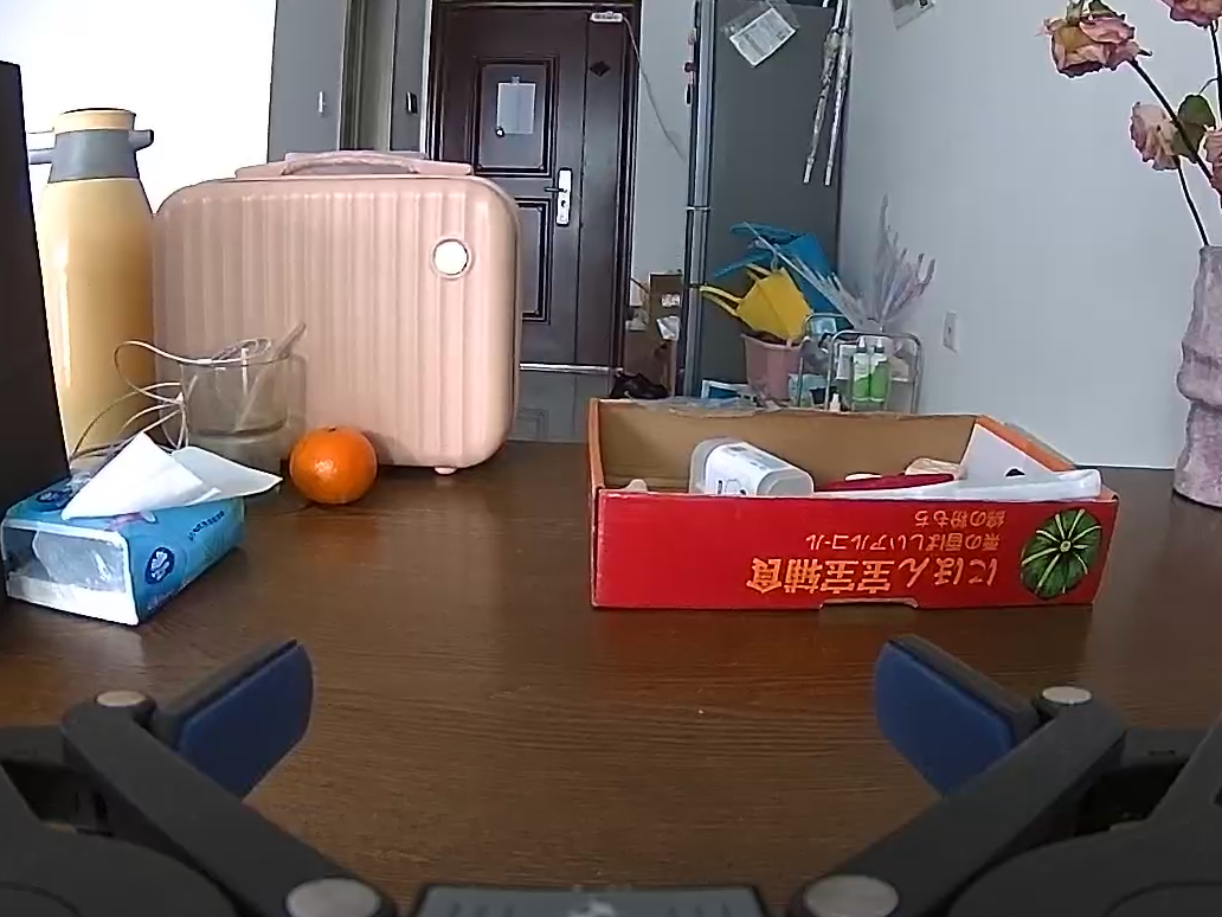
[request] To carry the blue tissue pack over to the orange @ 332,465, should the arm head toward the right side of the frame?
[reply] yes
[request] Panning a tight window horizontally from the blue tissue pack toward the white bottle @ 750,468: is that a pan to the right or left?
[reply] right
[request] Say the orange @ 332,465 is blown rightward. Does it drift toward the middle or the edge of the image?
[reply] the middle
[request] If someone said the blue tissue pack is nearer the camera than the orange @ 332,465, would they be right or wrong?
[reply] right
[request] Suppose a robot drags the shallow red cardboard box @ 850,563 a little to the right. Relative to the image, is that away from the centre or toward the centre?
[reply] away from the centre
